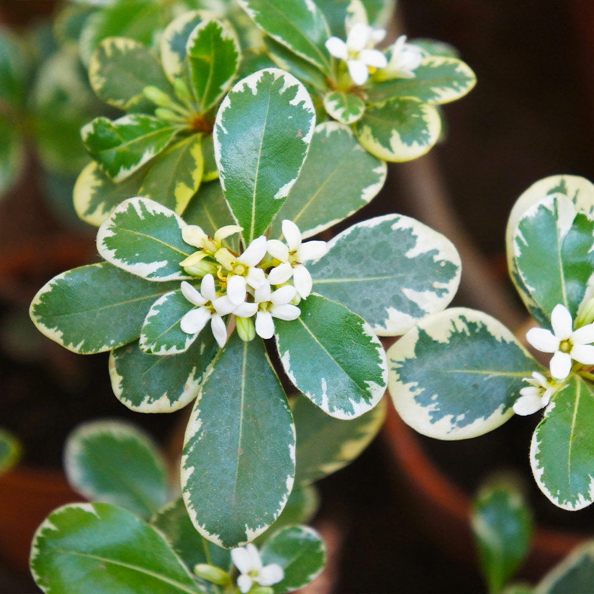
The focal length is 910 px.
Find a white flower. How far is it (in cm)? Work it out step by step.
Location: (294, 258)
Edge pixels: (291, 221), (302, 298)
Span in pixels = sqrt((302 - 291)^2 + (298 - 221)^2) = 78 px
Physical span: about 2.6 cm
Distance = focal length * physical span / span in pixels = 910 * 2.6 / 78 = 30.3 cm
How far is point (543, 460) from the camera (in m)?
0.31
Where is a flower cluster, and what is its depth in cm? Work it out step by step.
Location: (246, 280)
Edge pixels: (186, 297), (327, 250)
Span in pixels = sqrt((327 - 186)^2 + (297 - 250)^2) = 149 px
Physical span: about 4.9 cm
Distance = focal length * physical span / span in pixels = 910 * 4.9 / 149 = 29.9 cm
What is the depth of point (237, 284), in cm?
29.1
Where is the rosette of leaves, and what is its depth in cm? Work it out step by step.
Location: (244, 372)
Edge pixels: (194, 525), (322, 126)
Span in pixels = sqrt((322 - 194)^2 + (525 - 126)^2) = 419 px
Physical span: about 14.3 cm
Distance = focal length * physical span / span in pixels = 910 * 14.3 / 419 = 31.1 cm
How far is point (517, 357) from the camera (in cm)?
33.2
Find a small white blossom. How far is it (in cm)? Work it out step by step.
Location: (359, 51)
Edge pixels: (351, 27), (367, 78)
Span in pixels = sqrt((367 - 351)^2 + (78 - 27)^2) = 53 px
Physical span: about 2.0 cm
Distance = focal length * physical span / span in pixels = 910 * 2.0 / 53 = 34.3 cm
